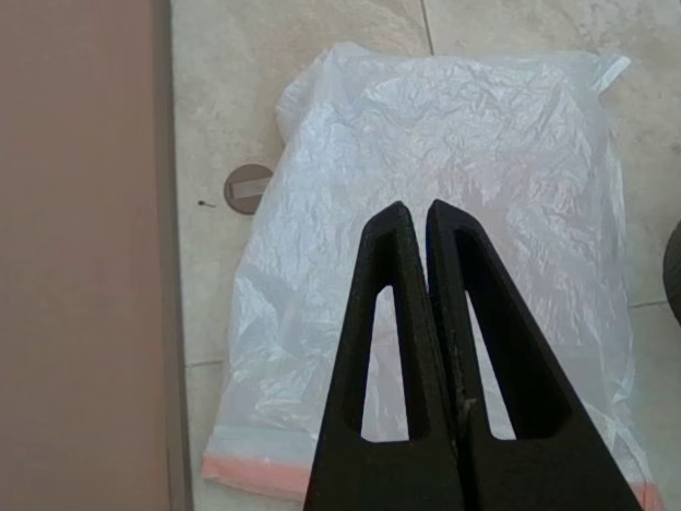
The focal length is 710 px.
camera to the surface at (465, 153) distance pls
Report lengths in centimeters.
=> Estimated at 66.1 centimeters.
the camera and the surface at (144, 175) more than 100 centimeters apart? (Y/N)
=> N
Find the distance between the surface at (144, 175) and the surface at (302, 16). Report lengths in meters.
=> About 0.316 meters apart.
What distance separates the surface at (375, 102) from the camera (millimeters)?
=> About 674 millimeters.
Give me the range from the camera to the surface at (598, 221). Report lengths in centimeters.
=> Around 63.1 centimeters.
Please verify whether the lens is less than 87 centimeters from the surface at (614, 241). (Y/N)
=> Y
